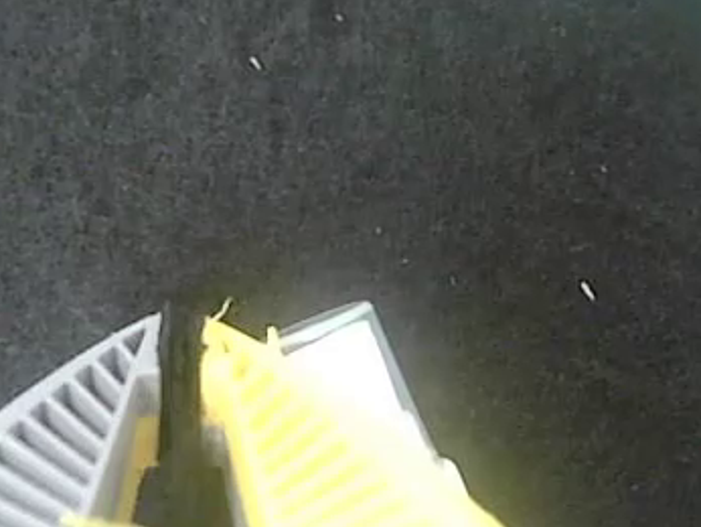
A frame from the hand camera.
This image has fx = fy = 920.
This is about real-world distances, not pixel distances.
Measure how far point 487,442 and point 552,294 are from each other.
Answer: about 2.4cm
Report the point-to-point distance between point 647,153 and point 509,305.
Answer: about 3.1cm
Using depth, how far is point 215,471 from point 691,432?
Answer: about 7.0cm
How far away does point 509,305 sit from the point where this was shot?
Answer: about 14.0cm
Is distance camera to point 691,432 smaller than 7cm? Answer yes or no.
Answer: no
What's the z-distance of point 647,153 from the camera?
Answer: about 14.2cm
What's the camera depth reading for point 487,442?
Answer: about 13.9cm
